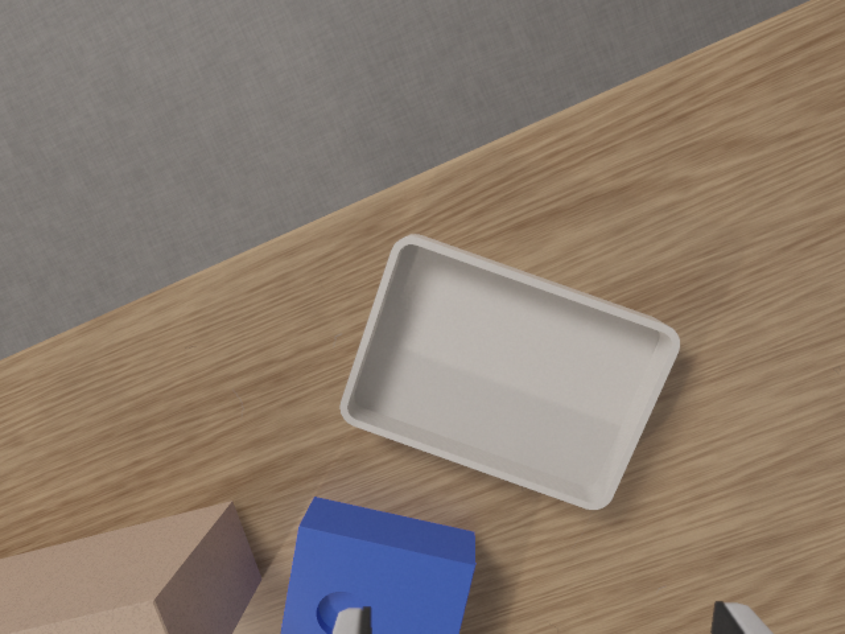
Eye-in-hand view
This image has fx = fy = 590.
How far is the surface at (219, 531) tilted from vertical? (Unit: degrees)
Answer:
0 deg
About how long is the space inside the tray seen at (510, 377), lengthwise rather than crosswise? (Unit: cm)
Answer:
15 centimetres
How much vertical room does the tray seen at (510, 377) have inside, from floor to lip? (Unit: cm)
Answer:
2 centimetres
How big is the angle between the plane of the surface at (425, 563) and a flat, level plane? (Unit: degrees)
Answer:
1 deg
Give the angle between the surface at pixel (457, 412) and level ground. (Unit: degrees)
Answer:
0 deg
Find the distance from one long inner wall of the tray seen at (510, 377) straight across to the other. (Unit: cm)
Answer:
10 centimetres
